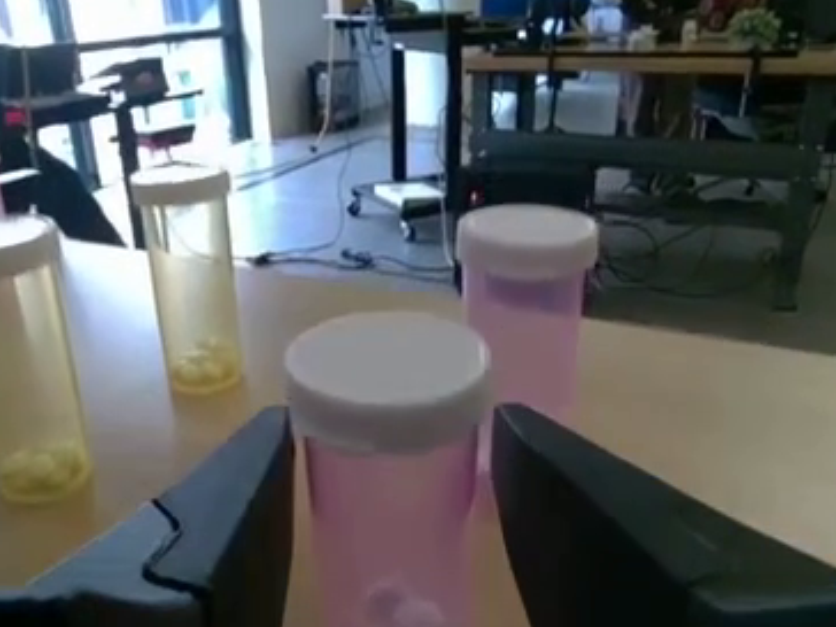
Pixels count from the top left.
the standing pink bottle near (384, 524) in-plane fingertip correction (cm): left: 0.4, then down: 0.2
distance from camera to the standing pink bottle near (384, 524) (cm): 9.2
